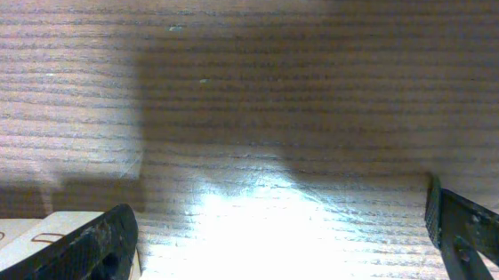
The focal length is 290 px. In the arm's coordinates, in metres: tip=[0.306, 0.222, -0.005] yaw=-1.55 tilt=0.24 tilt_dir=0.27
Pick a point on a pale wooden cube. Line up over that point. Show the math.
Pale wooden cube: pixel (33, 230)
Going straight down, the gripper lands at: (275, 214)
Error right in the image ≈ -0.081 m
Error up in the image ≈ -0.004 m
Image right, in the arm's axes = (cos(yaw), sin(yaw)) = (cos(-1.55), sin(-1.55)) = (0.021, -1.000)
Image up, in the arm's axes = (-sin(yaw), cos(yaw)) = (1.000, 0.021)
Move = error right · image right + error up · image up = -0.081 · (0.021, -1.000) + (-0.004) · (1.000, 0.021) = (-0.006, 0.081) m
New position = tip + move = (0.306, 0.222) + (-0.006, 0.081) = (0.300, 0.303) m
Distance to move = √((-0.006)² + 0.081²) = 0.081 m
Already lined up (within 0.02 m)? 0.081 ≥ 0.02, so no
